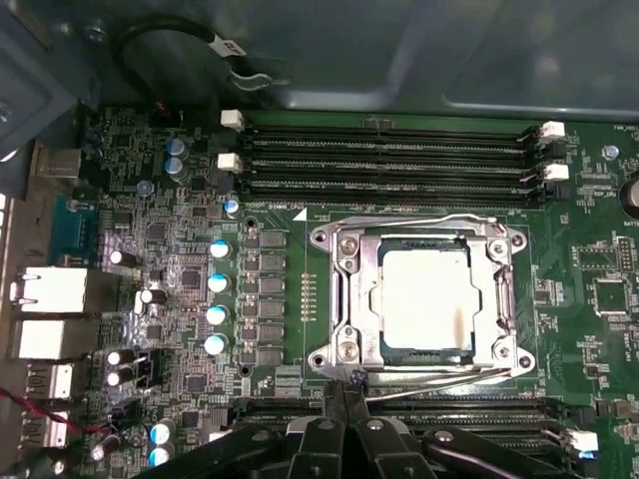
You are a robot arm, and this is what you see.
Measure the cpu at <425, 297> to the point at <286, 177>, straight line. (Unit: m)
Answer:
0.085
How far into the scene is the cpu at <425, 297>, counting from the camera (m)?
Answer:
0.176
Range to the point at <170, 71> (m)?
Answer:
0.166
